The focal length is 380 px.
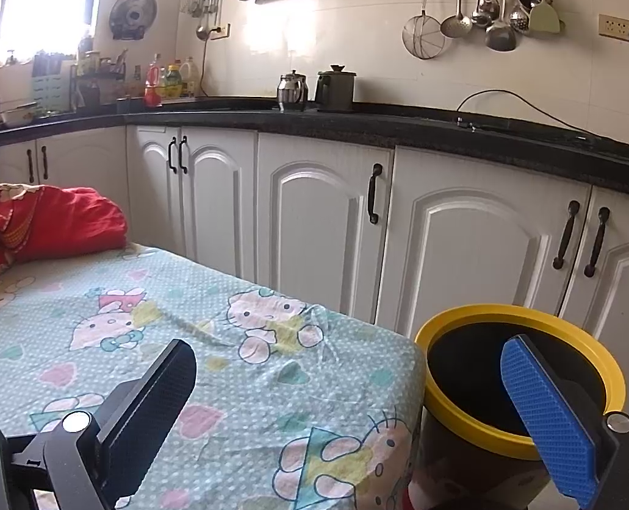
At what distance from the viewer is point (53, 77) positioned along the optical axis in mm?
1421

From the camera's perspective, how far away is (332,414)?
0.256 m

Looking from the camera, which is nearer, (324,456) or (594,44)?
(324,456)

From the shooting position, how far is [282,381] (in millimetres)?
288

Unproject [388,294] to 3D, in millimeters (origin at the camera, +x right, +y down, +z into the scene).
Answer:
(165, 89, 830)

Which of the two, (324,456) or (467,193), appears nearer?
(324,456)

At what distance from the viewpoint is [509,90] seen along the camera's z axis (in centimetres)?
98.7

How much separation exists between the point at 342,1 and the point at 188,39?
3.506 feet

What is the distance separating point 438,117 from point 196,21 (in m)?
1.521

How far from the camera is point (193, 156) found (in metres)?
1.149

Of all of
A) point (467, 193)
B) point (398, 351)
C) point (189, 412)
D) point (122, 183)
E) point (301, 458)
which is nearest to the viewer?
point (301, 458)

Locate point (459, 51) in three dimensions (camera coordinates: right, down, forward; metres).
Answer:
(0.470, -0.674, 1.043)

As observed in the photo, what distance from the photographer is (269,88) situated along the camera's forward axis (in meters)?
1.580

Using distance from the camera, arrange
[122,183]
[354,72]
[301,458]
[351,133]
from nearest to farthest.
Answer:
[301,458] < [351,133] < [354,72] < [122,183]

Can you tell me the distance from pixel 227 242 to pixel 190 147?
1.114 ft

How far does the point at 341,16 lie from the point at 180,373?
4.971 ft

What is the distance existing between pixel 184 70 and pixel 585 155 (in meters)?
1.882

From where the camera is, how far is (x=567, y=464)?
0.060 m

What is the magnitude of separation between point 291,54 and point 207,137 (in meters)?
0.668

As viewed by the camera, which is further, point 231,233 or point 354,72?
point 354,72

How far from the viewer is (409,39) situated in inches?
43.72

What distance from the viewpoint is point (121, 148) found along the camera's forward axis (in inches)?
55.44

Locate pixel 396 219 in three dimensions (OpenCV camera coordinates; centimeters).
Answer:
(16.9, -7.3, 76.3)
